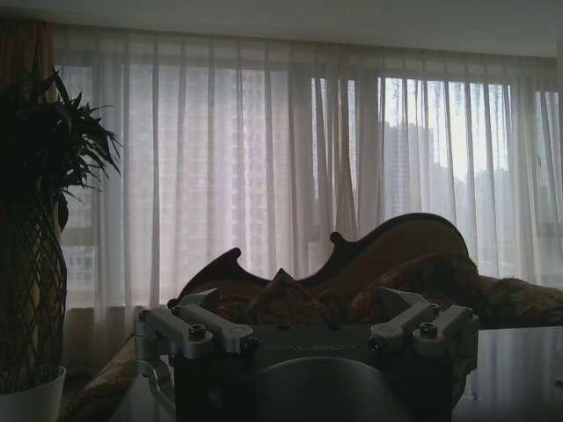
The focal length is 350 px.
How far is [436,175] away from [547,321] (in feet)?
5.035

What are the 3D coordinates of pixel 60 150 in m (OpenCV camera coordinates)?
(-1.002, -0.286, 1.551)

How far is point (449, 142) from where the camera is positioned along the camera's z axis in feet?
8.745

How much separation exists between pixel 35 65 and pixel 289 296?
6.876ft

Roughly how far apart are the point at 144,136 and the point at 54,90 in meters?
0.589

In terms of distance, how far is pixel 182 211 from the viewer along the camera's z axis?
2343mm

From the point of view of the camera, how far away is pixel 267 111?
8.061 feet

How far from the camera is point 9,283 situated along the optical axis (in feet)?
4.943

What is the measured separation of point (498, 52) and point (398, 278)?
2000mm

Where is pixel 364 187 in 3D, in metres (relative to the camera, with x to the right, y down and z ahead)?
(0.613, -0.196, 2.562)

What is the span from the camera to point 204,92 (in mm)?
2396

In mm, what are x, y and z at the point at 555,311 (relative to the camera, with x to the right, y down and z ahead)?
(1038, 371, 1294)

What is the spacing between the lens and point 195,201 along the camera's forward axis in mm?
2359

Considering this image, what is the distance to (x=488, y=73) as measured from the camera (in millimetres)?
2735

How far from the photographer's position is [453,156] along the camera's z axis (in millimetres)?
2661

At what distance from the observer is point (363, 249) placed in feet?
6.260

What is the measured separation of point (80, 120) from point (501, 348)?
1787 mm

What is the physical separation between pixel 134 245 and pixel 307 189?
4.072ft

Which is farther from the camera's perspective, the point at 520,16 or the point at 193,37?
the point at 193,37

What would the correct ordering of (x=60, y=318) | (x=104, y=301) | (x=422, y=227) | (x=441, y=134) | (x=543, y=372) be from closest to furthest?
(x=543, y=372), (x=60, y=318), (x=422, y=227), (x=104, y=301), (x=441, y=134)

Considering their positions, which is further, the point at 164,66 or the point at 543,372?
the point at 164,66

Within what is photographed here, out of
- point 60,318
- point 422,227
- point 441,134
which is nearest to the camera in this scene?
point 60,318
